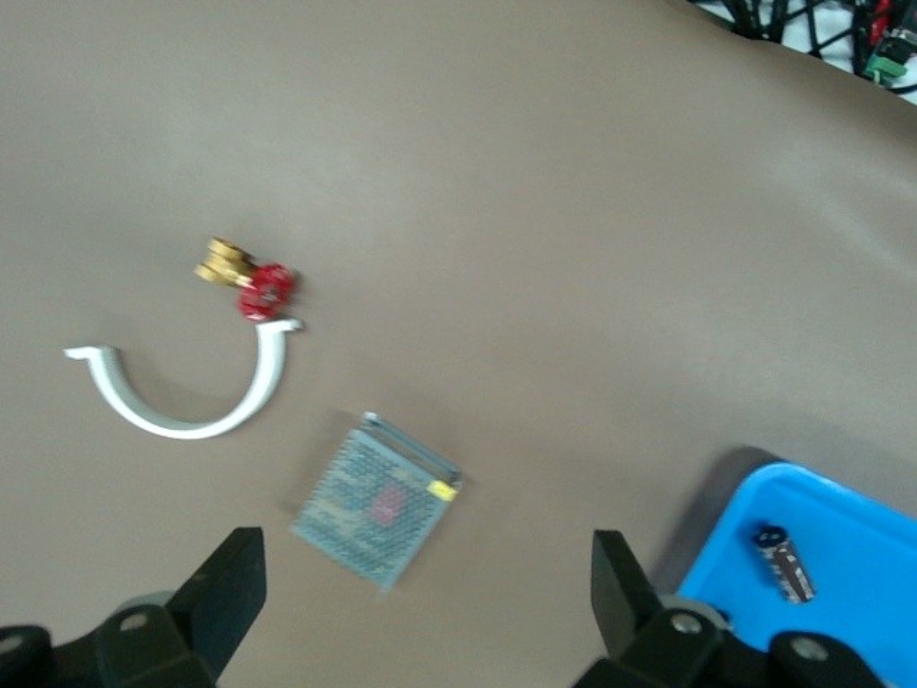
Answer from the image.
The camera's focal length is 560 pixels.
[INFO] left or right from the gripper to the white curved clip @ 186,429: left
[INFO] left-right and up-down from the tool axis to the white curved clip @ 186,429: 0.235 meters left; 0.036 meters down
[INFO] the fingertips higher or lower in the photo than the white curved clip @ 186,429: lower
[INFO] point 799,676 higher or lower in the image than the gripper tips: lower
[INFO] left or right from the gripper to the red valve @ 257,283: left
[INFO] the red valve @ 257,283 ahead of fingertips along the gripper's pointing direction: 0.286 meters
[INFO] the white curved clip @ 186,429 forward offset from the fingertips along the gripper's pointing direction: 0.322 meters
